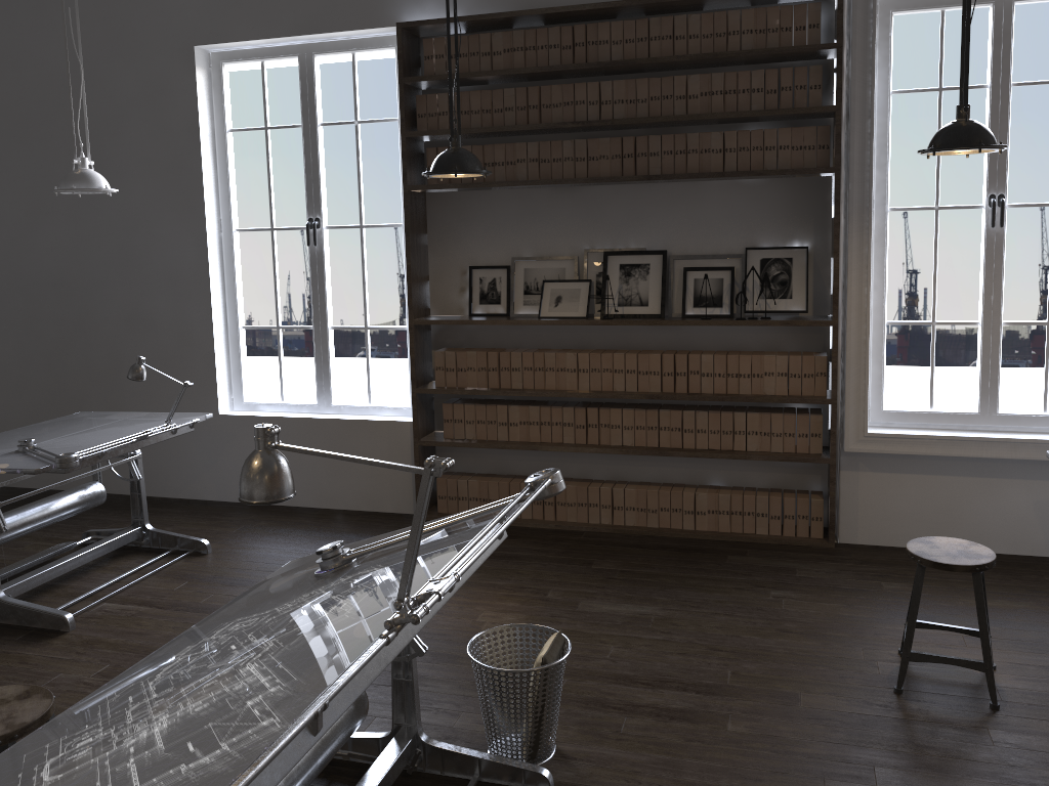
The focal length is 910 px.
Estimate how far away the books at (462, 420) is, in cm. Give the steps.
Endpoints: (461, 402), (461, 439)
Actual span ≈ 23.5 cm
Span in the image = 439 - 402 = 37 px
Distance = focal length · actual span / span in the image = 910 · 23.5 / 37 = 578.0 cm
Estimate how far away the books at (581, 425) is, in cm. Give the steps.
Endpoints: (580, 405), (580, 445)
Actual span ≈ 24.1 cm
Span in the image = 445 - 405 = 40 px
Distance = focal length · actual span / span in the image = 910 · 24.1 / 40 = 548.3 cm
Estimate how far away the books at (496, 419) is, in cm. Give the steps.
Endpoints: (494, 403), (495, 440)
Actual span ≈ 22.9 cm
Span in the image = √((495 - 494)² + (440 - 403)²) = 37 px
Distance = focal length · actual span / span in the image = 910 · 22.9 / 37 = 563.2 cm
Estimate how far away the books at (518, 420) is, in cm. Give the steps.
Endpoints: (518, 404), (519, 441)
Actual span ≈ 22.6 cm
Span in the image = √((519 - 518)² + (441 - 404)²) = 37 px
Distance = focal length · actual span / span in the image = 910 · 22.6 / 37 = 555.8 cm
